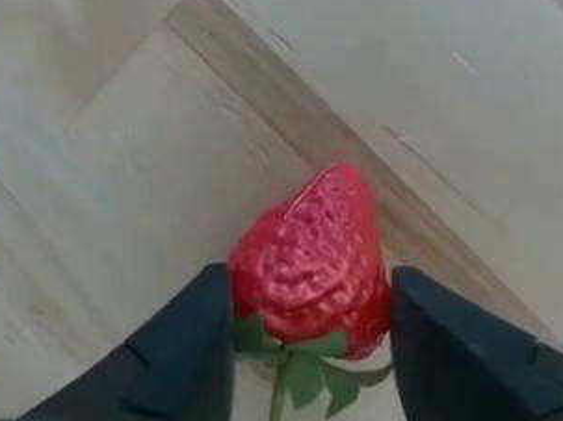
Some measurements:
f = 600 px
1. How far do you reckon the spot at pixel 12,247 is from the spot at pixel 23,136?
A. 0.025 m
B. 0.036 m
C. 0.079 m
D. 0.053 m
A
2. How far do you reckon the spot at pixel 8,188 is from the spot at pixel 471,140?
A. 0.096 m
B. 0.212 m
C. 0.065 m
D. 0.143 m
A
3. How far do you reckon the spot at pixel 117,410 is from the spot at pixel 99,173?
A. 0.076 m
B. 0.036 m
A
4. Does the camera see the spot at pixel 117,410 from a shorter distance than the spot at pixel 12,247?
A. Yes
B. No
A
5. Give me the range from the camera to the spot at pixel 99,173.
A. 0.064 m
B. 0.246 m
C. 0.126 m
C
